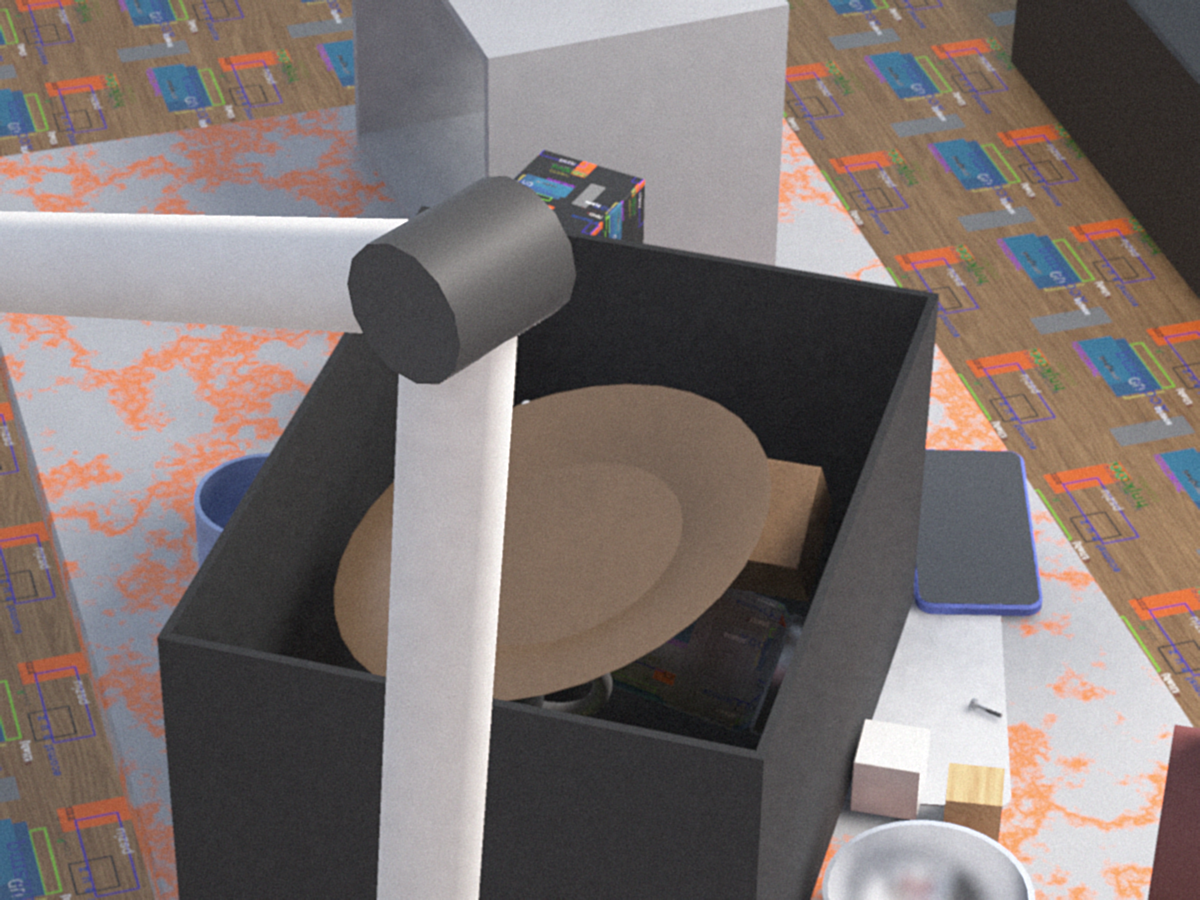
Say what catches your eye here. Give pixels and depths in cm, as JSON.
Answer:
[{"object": "phone", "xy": [976, 536], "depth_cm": 207.0}]

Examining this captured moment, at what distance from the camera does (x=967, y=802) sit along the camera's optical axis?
72.81 inches

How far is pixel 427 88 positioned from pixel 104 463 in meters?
0.44

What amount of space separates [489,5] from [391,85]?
28.2cm

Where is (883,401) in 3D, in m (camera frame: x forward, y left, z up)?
(1.947, -0.160, 0.027)

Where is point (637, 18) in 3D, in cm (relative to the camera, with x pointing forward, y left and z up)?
(213.5, -2.3, 26.7)

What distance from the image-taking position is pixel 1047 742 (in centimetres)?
193.7

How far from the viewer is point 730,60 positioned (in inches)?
85.02

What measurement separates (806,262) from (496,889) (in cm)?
74.2

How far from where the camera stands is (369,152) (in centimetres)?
241.6

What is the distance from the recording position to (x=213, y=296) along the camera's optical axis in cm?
125.1

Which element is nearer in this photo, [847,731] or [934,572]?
[847,731]

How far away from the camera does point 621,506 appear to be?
180.4 cm

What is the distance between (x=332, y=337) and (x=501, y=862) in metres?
0.64

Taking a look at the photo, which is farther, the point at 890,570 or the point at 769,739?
the point at 890,570

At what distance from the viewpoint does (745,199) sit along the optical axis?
222.7cm

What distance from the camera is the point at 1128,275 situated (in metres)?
3.50
